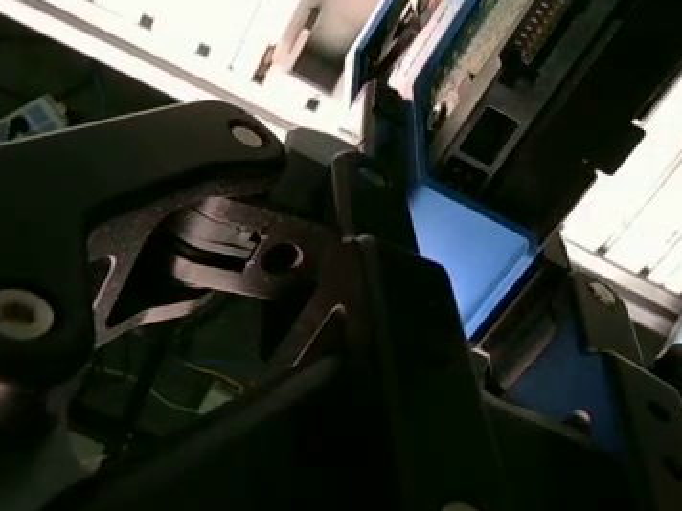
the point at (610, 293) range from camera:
13 cm
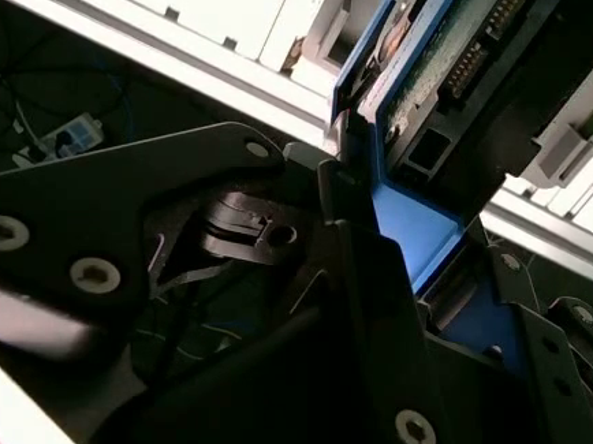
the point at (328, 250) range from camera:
10 cm
